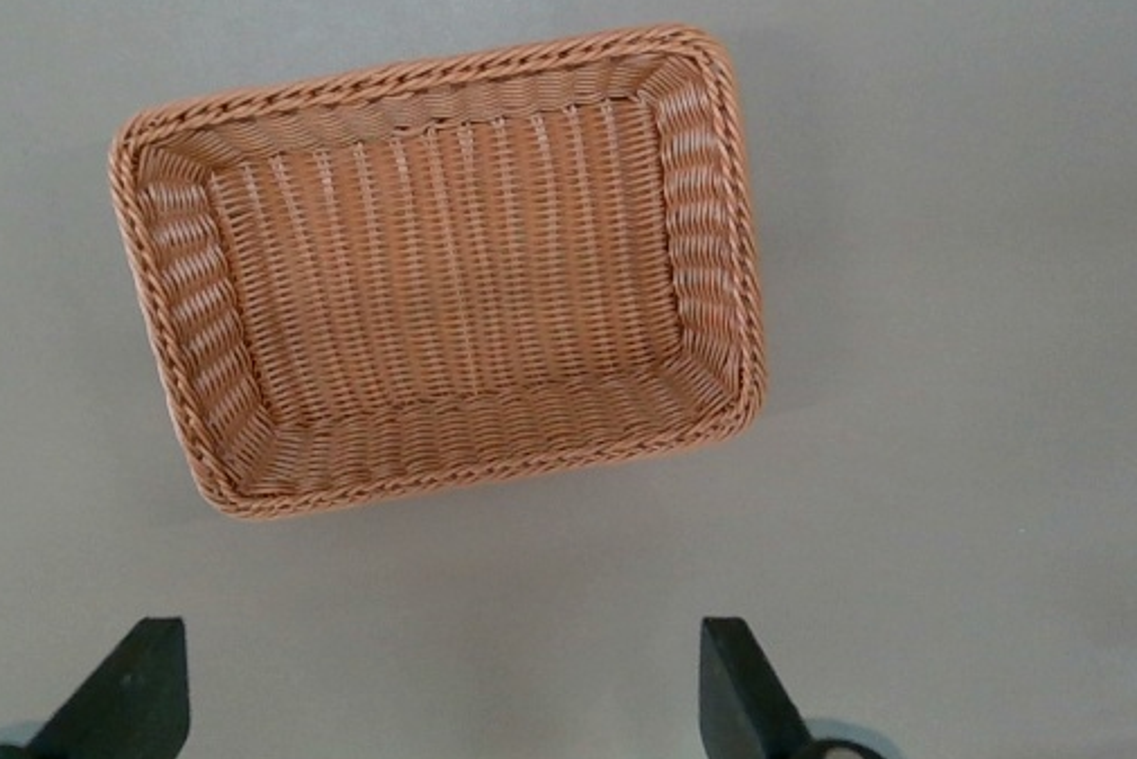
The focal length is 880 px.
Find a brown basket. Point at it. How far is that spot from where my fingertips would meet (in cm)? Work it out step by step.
Where the fingertips would meet: pixel (445, 637), depth ~ 16.4 cm
Brown basket: pixel (426, 275), depth ~ 54.5 cm
Ahead = object depth - fingertip depth = 54.5 - 16.4 = 38.1 cm
Right of the fingertips ~ -3.5 cm
Down from the fingertips ~ -8.2 cm
Distance = sqrt(ahead**2 + right**2 + down**2) = sqrt(38.1**2 + (-3.5)**2 + (-8.2)**2) = 39.1 cm
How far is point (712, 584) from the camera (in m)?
0.61
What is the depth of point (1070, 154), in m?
0.56
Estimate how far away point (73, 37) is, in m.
0.51
